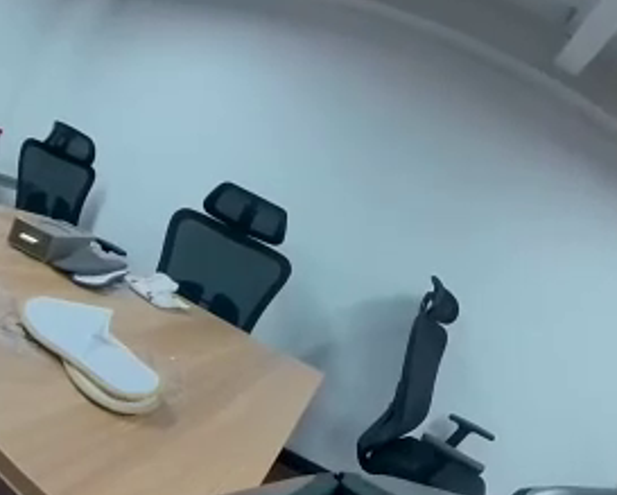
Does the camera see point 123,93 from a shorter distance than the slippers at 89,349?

No.

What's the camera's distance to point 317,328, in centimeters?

Around 176.5 centimeters.

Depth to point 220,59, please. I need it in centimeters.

Around 212.5 centimeters.

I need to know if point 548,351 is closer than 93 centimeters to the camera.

No.

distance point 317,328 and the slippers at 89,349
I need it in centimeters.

Around 144.7 centimeters.

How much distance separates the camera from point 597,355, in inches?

Around 58.9 inches.

